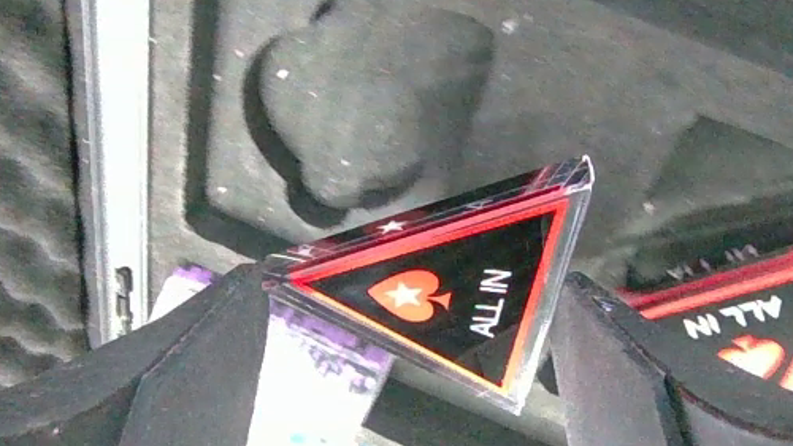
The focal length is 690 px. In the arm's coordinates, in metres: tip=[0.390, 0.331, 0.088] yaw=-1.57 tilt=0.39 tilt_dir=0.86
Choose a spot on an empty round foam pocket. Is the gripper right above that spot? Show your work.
Empty round foam pocket: at (365, 116)
Where the gripper would land: (407, 278)
Gap right in the image ≈ -0.023 m
Gap up in the image ≈ 0.017 m
Image right, in the arm's axes = (cos(yaw), sin(yaw)) = (cos(-1.57), sin(-1.57)) = (0.001, -1.000)
Image up, in the arm's axes = (-sin(yaw), cos(yaw)) = (1.000, 0.001)
Move = gap right × image right + gap up × image up = -0.023 × (0.001, -1.000) + 0.017 × (1.000, 0.001) = (0.017, 0.023) m
Goal = tip + move = (0.390, 0.331) + (0.017, 0.023) = (0.407, 0.354) m
Length of the move = √(0.017² + 0.023²) = 0.029 m
Lined up (within 0.02 m)? 0.029 ≥ 0.02, so no
